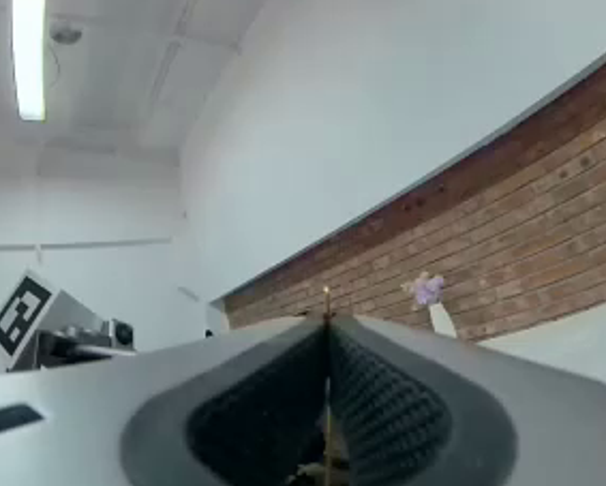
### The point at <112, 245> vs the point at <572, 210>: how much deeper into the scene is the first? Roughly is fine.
About 2.0 meters.

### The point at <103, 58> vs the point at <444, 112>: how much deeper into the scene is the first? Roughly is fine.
About 1.0 meters.

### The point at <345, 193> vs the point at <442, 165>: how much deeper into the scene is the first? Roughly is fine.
About 0.4 meters.

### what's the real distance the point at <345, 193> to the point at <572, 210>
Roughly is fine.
About 1.0 meters.

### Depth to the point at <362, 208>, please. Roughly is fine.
About 1.5 meters.

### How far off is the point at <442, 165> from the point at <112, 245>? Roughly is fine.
About 3.0 meters.

